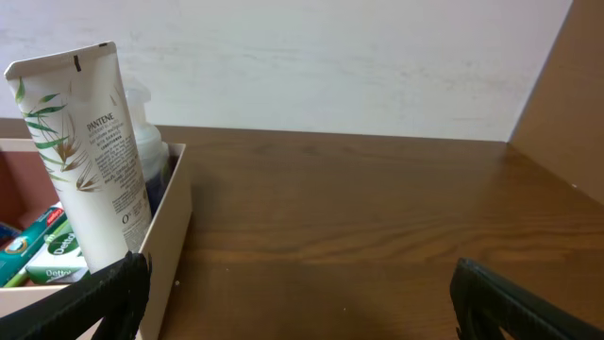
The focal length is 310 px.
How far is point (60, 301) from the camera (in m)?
0.064
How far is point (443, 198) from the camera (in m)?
0.459
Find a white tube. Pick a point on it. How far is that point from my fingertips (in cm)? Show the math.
Where the fingertips would meet: pixel (298, 281), depth ≈ 9.5 cm
White tube: pixel (66, 84), depth ≈ 16.0 cm
Ahead = object depth − fingertip depth = 16.0 − 9.5 = 6.5 cm
Right of the fingertips ≈ -12.2 cm
Down from the fingertips ≈ -7.9 cm
Distance = √(ahead² + right² + down²) = √(6.5² + (-12.2)² + (-7.9)²) = 15.9 cm
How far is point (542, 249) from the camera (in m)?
0.378
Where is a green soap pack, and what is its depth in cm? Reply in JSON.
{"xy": [58, 265], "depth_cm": 26.1}
